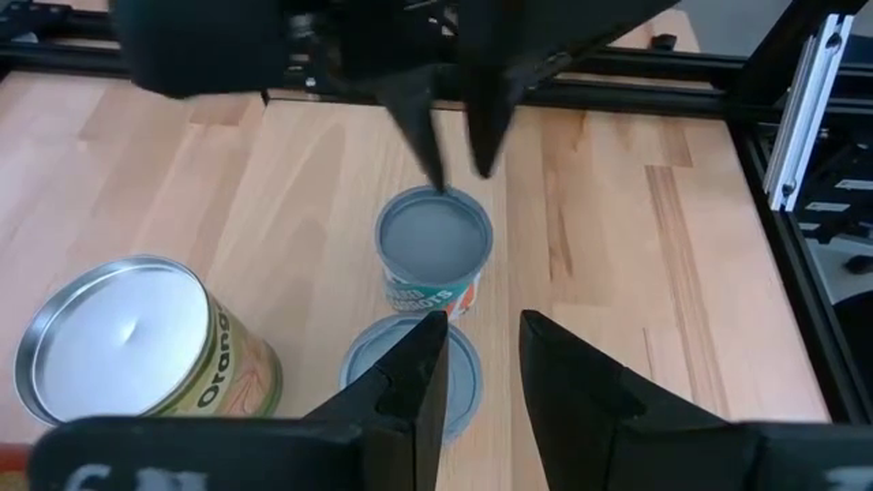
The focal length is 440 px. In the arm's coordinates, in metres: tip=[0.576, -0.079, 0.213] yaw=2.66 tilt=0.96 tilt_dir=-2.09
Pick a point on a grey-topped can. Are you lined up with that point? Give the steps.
Grey-topped can: pixel (383, 334)
Going straight down, the gripper lands at: (439, 466)
Gap right in the picture ≈ -0.033 m
Gap up in the picture ≈ 0.043 m
Picture right, in the arm's axes = (cos(yaw), sin(yaw)) = (cos(2.66), sin(2.66)) = (-0.886, 0.463)
Picture up, in the arm's axes = (-sin(yaw), cos(yaw)) = (-0.463, -0.886)
Move = gap right × picture right + gap up × picture up = -0.033 × (-0.886, 0.463) + 0.043 × (-0.463, -0.886) = (0.009, -0.053) m
Target = tip + move = (0.576, -0.079) + (0.009, -0.053) = (0.585, -0.132) m
Distance to move = √(0.009² + (-0.053)²) = 0.054 m
Lined up (within 0.02 m)? 0.054 ≥ 0.02, so no
